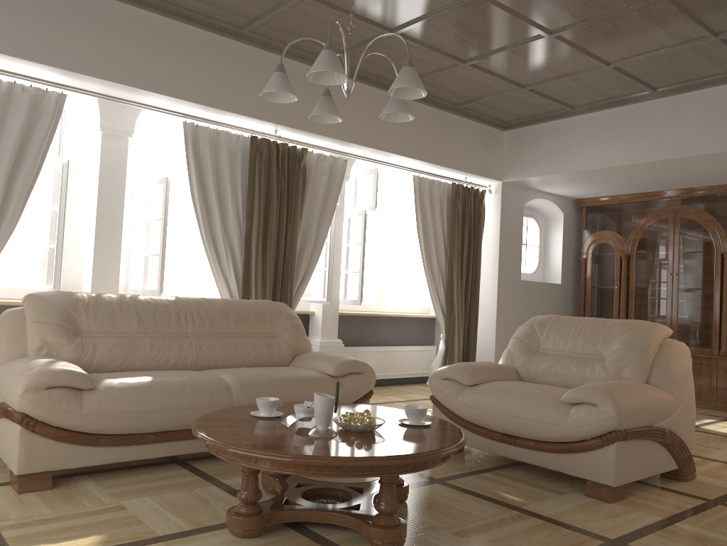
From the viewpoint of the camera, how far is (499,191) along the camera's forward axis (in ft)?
22.6

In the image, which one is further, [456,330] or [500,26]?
[456,330]

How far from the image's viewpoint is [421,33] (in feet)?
15.1

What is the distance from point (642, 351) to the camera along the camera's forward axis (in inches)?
143

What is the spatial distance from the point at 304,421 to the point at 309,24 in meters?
3.04

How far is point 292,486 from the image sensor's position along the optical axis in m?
2.83

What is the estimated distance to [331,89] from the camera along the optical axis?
5.38 metres

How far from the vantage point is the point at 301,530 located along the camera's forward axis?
253 cm

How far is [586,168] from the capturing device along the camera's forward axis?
611 centimetres

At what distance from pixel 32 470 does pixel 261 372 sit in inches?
50.9

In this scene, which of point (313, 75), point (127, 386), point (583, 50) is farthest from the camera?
point (583, 50)

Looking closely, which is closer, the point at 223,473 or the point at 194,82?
the point at 223,473

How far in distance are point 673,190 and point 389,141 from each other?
3.30m

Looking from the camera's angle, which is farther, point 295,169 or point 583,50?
point 295,169

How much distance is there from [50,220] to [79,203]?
1.27 feet

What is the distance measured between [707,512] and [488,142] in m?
4.51

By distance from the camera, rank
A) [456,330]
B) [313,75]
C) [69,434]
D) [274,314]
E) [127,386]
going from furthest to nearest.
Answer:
[456,330], [274,314], [127,386], [69,434], [313,75]

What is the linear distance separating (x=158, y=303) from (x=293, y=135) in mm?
2108

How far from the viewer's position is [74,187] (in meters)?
4.91

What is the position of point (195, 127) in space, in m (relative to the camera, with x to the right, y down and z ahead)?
(-1.28, -1.10, 4.79)

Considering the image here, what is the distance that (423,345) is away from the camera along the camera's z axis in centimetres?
738

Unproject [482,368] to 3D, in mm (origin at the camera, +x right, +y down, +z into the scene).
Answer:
(751, 603, 3975)

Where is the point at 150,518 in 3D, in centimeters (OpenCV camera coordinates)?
(-87, 100, 258)
